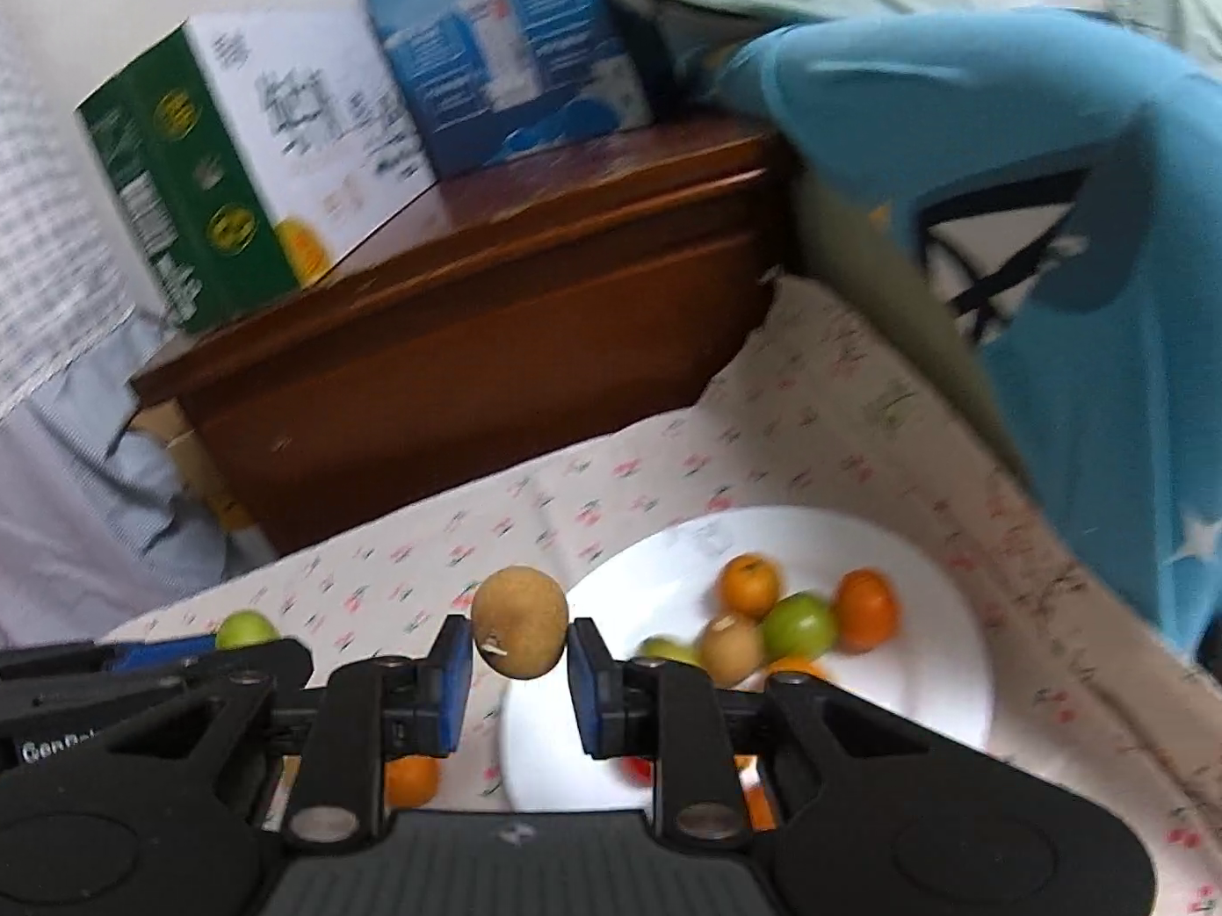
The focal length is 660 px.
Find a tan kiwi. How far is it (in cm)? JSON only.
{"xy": [732, 642], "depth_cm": 24.8}
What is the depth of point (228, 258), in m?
0.383
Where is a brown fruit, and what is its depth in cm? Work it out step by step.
Position in the image: (522, 607)
Opposite edges: (520, 566), (520, 679)
Apparent span = 679 − 566 = 113 px
True span ≈ 2.6 cm
Depth = focal length × true span ÷ apparent span = 660 × 2.6 ÷ 113 = 15.2 cm
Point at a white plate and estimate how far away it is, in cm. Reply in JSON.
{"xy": [931, 674], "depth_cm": 21.4}
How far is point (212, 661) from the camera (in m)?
0.162
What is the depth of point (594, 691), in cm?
10.3
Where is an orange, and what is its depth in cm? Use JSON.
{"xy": [868, 607], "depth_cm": 23.1}
